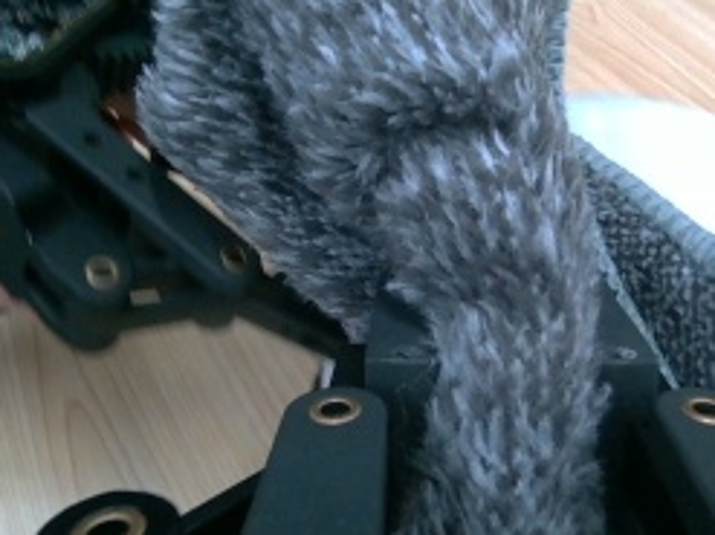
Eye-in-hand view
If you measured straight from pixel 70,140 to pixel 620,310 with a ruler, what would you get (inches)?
4
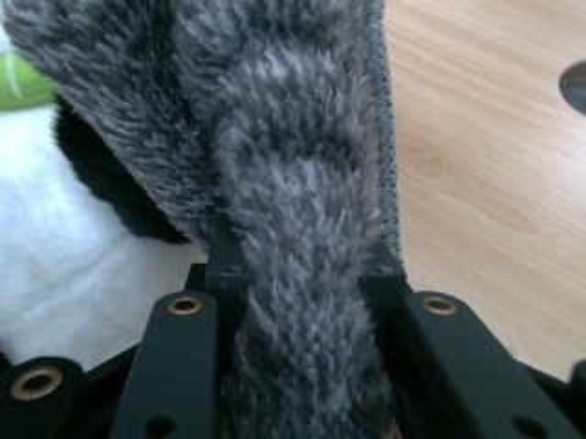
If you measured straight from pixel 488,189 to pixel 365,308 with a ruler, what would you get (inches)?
6
